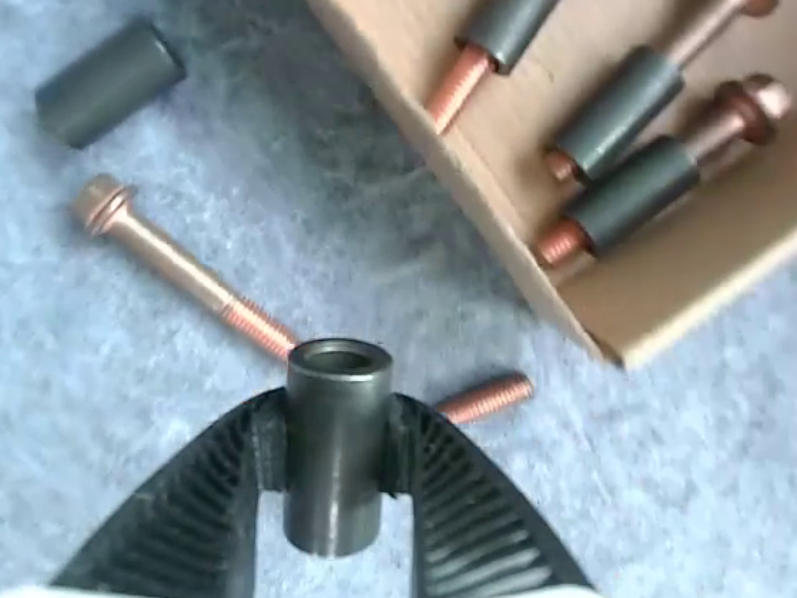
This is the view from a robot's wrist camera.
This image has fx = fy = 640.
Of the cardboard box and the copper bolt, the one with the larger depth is the copper bolt.
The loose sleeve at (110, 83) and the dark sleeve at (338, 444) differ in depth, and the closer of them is the dark sleeve.
